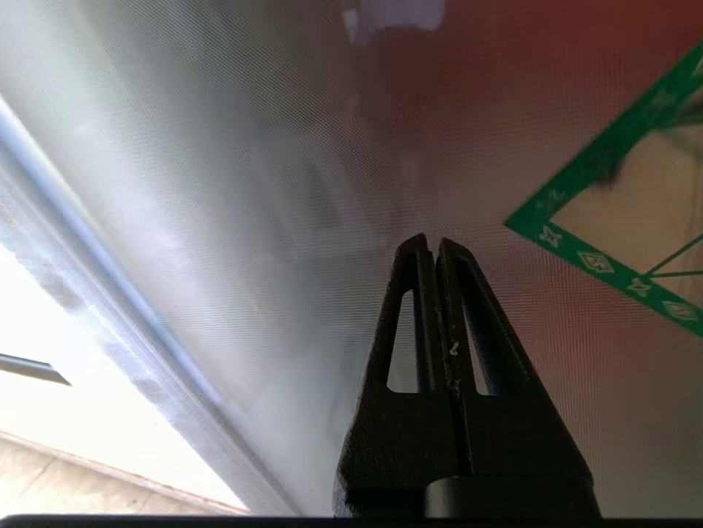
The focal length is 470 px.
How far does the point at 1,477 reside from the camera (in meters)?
2.028

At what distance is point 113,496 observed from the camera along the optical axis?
1737mm

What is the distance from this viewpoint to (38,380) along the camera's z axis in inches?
57.98

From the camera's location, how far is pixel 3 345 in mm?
1541

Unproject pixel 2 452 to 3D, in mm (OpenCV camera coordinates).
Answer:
(-1470, 796, 2137)

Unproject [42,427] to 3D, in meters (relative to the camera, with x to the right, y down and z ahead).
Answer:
(-1.109, 0.590, 1.804)

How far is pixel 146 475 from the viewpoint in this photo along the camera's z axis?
1.631 metres

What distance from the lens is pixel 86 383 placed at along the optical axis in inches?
48.83

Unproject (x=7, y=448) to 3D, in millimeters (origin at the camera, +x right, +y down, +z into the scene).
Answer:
(-1459, 786, 2151)

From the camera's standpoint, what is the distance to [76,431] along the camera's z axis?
1.620m

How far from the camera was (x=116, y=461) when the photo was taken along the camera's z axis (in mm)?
1663

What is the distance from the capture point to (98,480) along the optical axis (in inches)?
71.72

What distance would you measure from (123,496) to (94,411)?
541 millimetres
